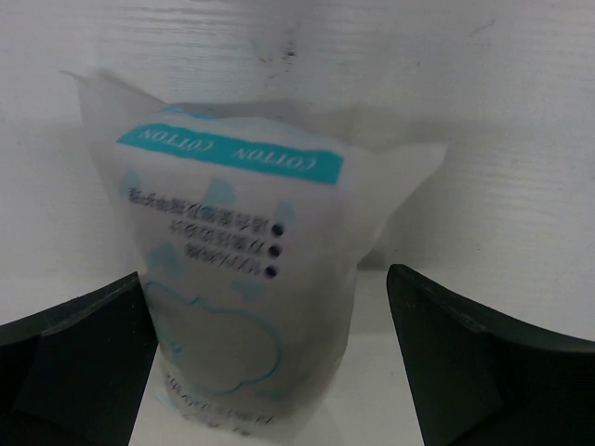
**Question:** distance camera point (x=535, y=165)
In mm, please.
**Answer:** around 131 mm

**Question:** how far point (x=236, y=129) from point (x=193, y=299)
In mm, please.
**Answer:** around 48 mm

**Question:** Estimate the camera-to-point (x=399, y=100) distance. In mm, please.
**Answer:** around 119 mm

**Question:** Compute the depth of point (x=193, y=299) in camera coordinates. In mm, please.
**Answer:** around 101 mm

